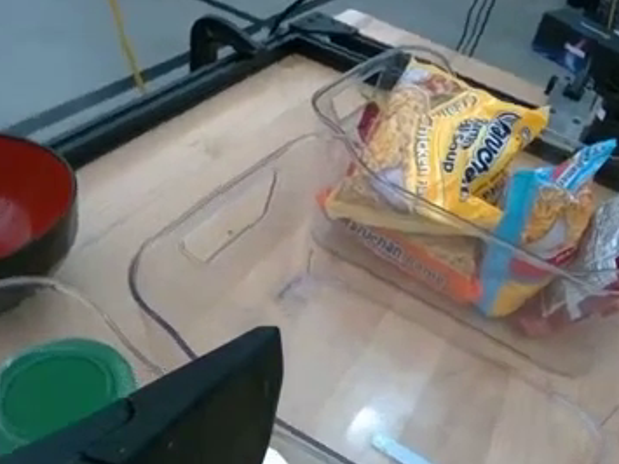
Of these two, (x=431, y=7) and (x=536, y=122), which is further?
(x=431, y=7)

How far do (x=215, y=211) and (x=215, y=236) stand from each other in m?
0.03

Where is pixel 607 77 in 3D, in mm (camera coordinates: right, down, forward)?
(282, -148, 499)

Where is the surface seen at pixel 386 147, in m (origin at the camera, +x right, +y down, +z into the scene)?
(0.051, -0.055, 0.369)

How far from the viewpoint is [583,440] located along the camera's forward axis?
318mm

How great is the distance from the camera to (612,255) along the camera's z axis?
12.84 inches

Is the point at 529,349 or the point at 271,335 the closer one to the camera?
the point at 271,335

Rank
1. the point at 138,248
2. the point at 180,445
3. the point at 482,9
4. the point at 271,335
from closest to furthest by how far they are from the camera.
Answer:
1. the point at 180,445
2. the point at 271,335
3. the point at 138,248
4. the point at 482,9

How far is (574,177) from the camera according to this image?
35.3 cm

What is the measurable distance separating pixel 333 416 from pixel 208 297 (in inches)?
4.45

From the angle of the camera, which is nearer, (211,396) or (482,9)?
(211,396)

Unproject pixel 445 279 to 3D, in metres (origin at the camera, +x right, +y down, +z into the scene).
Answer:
(0.094, 0.033, 0.379)

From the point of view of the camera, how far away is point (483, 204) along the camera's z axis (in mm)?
337

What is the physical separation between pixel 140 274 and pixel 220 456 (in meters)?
0.31

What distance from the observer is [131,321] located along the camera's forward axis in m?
0.35

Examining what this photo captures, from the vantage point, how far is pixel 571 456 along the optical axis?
1.016 ft

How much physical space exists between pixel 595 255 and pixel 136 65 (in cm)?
226.8

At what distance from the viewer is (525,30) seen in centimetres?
314.3

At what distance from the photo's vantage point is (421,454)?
304mm

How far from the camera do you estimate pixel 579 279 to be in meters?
0.33

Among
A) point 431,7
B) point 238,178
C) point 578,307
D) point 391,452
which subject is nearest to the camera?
point 391,452

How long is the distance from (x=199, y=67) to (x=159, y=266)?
11.97 inches

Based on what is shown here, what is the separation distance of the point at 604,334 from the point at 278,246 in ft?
0.81
